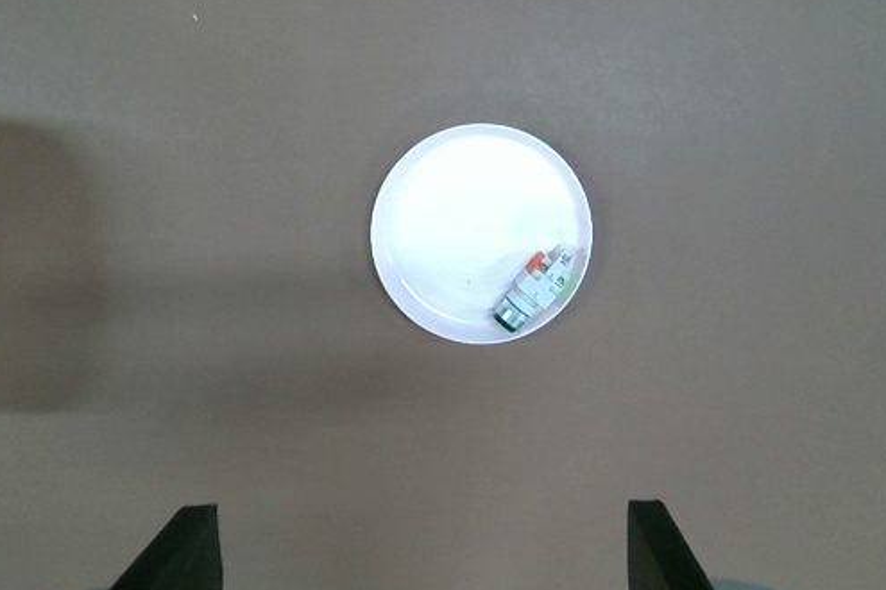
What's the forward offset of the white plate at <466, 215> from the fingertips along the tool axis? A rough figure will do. About 44 cm, forward only.
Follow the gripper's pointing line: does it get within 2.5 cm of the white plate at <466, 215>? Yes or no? no
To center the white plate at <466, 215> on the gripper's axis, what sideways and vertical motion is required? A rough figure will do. You'd move 1 cm right and 5 cm up.
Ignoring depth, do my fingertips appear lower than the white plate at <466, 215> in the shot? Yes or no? Yes.
